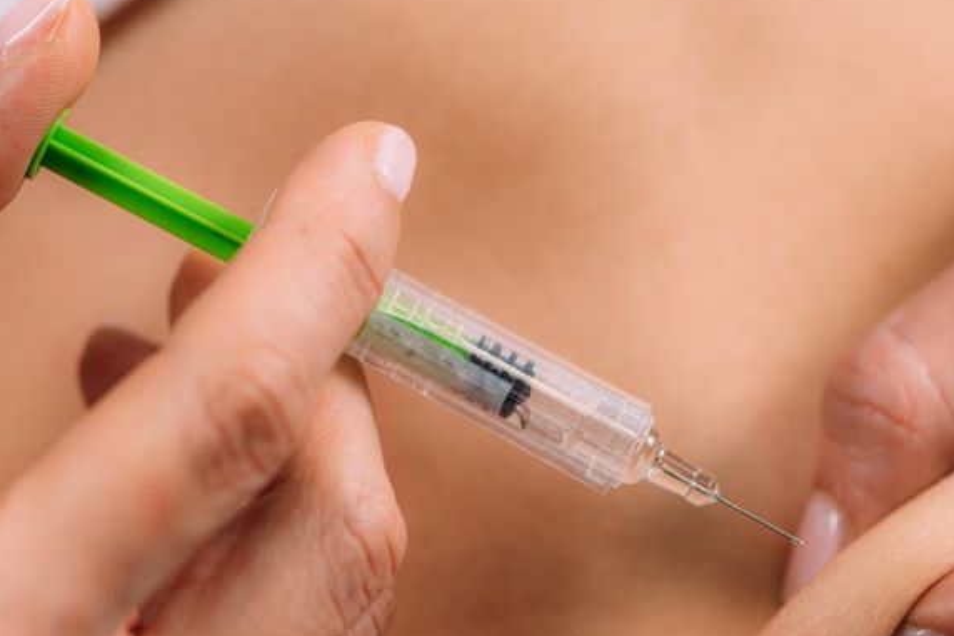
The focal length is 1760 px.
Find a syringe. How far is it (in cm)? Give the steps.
Pixel: (434, 346)
Opposite edges: (47, 139), (794, 540)
Apparent size = √((794 - 47)² + (540 - 139)²) = 848 px
Physical size ≈ 9.9 cm
Distance = focal length × physical size / apparent size = 1760 × 9.9 / 848 = 20.5 cm
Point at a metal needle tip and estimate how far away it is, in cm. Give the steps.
Pixel: (761, 521)
Opposite edges: (718, 496), (803, 543)
Apparent size = √((803 - 718)² + (543 - 496)²) = 97 px
Physical size ≈ 1.2 cm
Distance = focal length × physical size / apparent size = 1760 × 1.2 / 97 = 21.8 cm
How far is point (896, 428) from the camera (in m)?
0.222
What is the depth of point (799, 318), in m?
0.236
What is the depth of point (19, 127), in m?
0.193
